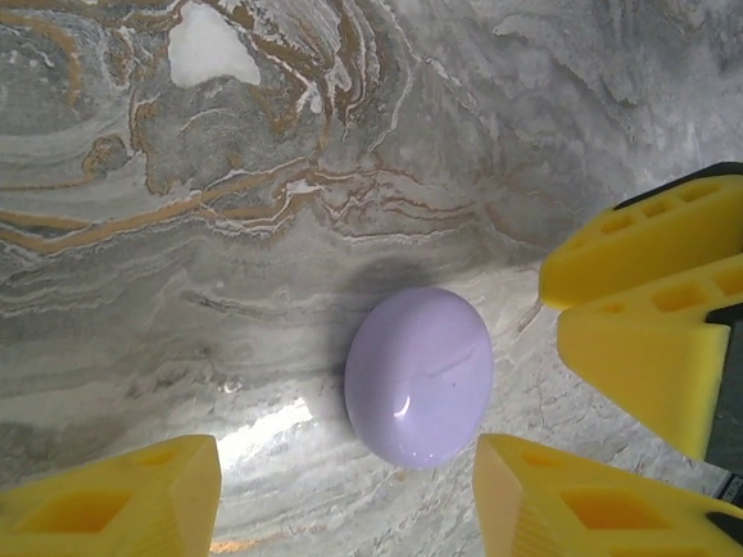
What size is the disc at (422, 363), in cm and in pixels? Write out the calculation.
Physical size ≈ 4.8 cm
Opposite edges: (390, 462), (447, 290)
Size in the image = √((447 - 390)² + (462 - 290)²) = 181 px
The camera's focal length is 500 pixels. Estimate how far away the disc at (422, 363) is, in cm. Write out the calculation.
Distance from the camera = focal length · physical size / size in the image = 500 · 4.8 / 181 = 13.3 cm
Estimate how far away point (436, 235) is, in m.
0.161
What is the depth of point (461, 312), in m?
0.139
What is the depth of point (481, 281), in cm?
17.6
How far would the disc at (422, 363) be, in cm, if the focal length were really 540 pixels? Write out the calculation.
Distance from the camera = focal length · physical size / size in the image = 540 · 4.8 / 181 = 14.3 cm
